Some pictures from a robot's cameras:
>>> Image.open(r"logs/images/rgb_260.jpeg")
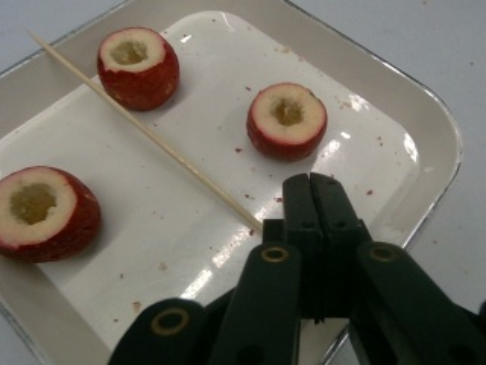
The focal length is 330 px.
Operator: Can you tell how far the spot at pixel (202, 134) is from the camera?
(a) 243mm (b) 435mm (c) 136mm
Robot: c
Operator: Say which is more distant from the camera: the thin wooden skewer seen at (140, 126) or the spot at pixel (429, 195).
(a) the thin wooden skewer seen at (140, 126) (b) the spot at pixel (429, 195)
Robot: a
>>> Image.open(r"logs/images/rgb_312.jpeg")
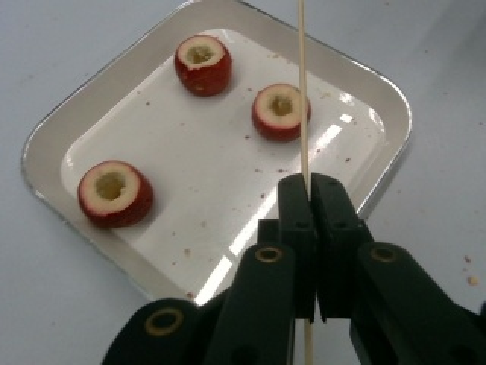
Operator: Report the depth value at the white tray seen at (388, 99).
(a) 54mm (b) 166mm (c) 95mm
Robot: b
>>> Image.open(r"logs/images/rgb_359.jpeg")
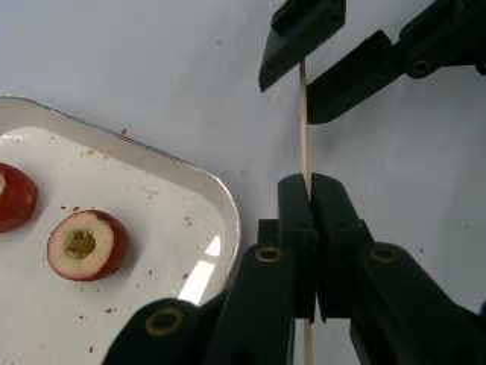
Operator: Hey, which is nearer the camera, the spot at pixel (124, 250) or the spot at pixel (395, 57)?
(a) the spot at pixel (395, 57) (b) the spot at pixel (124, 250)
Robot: a
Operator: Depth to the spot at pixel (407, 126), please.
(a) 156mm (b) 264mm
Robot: a
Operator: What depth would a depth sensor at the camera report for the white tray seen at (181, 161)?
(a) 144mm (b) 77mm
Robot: a
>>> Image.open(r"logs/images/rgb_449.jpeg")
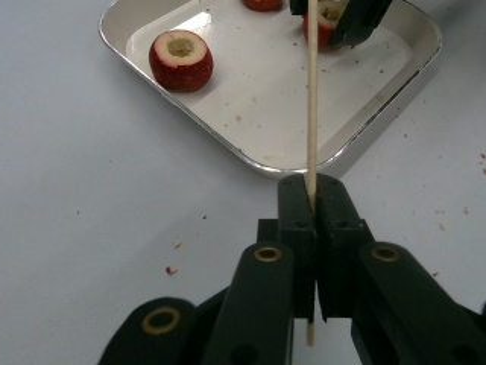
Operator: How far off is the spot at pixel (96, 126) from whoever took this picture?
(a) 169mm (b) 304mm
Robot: a
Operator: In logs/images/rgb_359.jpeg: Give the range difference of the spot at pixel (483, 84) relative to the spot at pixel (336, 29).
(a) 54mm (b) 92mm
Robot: a
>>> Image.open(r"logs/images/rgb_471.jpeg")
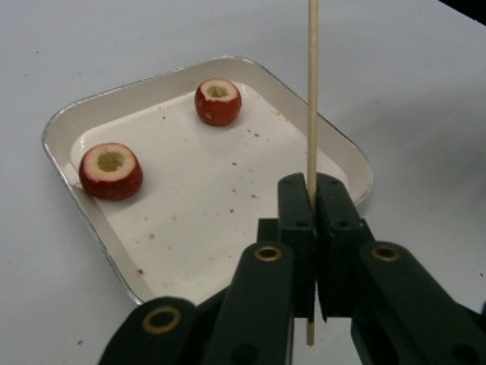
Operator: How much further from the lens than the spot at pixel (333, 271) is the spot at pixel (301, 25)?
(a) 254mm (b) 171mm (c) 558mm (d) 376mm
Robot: a
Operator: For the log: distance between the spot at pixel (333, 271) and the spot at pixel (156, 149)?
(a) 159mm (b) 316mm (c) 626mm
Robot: a
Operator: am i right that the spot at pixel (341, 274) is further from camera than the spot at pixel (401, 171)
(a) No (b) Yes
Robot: a
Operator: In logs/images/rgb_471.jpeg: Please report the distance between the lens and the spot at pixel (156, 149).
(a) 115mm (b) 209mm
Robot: b
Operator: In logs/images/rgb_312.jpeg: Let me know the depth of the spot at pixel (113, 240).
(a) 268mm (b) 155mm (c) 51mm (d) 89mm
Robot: b
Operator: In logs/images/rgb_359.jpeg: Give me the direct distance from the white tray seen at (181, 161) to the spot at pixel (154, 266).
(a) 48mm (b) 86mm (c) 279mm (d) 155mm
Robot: a
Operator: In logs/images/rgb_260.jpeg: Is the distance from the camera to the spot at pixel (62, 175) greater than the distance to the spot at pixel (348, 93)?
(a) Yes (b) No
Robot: b
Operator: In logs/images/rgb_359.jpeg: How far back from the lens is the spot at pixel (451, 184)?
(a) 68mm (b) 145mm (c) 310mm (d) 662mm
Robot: b
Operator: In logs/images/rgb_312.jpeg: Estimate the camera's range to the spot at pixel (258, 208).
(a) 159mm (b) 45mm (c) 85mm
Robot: a
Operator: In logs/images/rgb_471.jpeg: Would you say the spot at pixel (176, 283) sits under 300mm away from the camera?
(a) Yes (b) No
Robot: a
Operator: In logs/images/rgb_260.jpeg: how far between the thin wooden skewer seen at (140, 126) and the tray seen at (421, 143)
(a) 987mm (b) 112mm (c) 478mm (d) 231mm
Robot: b
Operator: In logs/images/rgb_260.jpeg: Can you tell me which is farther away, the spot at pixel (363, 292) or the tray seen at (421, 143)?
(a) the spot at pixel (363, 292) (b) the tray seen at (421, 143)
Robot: b
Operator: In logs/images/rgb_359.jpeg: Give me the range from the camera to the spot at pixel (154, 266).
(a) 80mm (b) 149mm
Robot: b
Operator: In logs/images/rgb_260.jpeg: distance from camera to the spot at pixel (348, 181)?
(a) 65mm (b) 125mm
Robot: b
